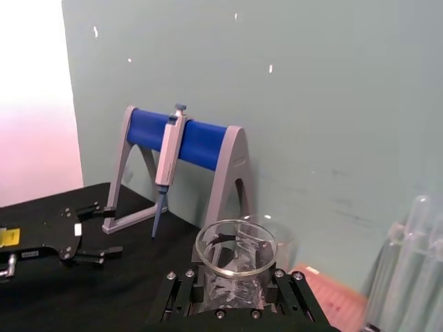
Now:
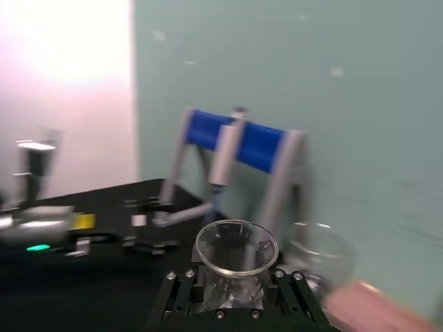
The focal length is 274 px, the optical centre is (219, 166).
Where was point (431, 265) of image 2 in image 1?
[360, 242]
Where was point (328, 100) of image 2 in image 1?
[264, 96]
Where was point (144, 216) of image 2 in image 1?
[82, 224]
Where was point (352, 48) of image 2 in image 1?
[282, 45]
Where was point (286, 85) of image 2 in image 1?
[225, 82]
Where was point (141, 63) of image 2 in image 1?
[75, 61]
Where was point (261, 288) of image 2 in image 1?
moved
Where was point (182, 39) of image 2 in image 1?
[118, 35]
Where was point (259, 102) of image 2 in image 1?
[199, 99]
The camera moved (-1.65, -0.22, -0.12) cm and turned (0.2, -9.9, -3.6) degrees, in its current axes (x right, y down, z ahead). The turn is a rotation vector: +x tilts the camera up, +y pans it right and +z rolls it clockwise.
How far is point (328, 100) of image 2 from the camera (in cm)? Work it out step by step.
In image 1: (264, 96)
Lens distortion: small
Corrected for the turn = (264, 96) rotated by (-0.2, 9.9, 3.6) degrees = (319, 98)
Disparity in x = 319 - 328 = -9 px, too small to triangulate
Depth ≈ 43.7 cm
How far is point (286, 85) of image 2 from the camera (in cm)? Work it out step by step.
In image 1: (225, 82)
Lens distortion: small
Corrected for the turn = (225, 82) rotated by (-0.2, 9.9, 3.6) degrees = (278, 83)
Disparity in x = 278 - 286 = -8 px, too small to triangulate
Depth ≈ 49.6 cm
